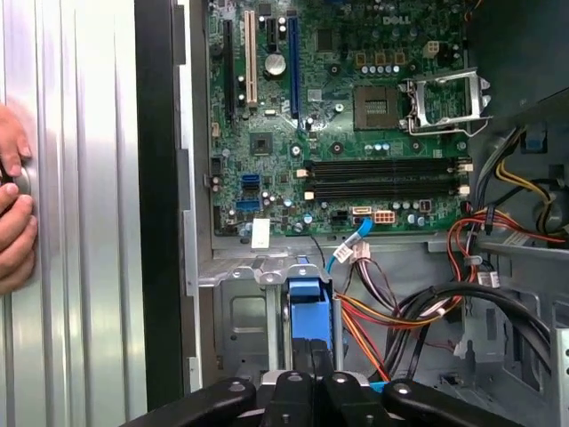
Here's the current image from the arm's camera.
Give me the depth of pixel (136, 272).
A. 177 mm B. 693 mm C. 350 mm
C
Tell me the distance from the viewpoint to pixel (419, 285).
A. 741 mm B. 1600 mm C. 343 mm
C
How far from pixel (419, 285) is pixel (519, 164)?
A. 68 mm B. 102 mm C. 231 mm D. 154 mm
D
Depth-wise, pixel (345, 401) or pixel (540, 304): which comes first?
A. pixel (540, 304) B. pixel (345, 401)
B
Judging from the image, how far is pixel (136, 272) from pixel (345, 401)?
A. 303 mm B. 118 mm C. 190 mm
A
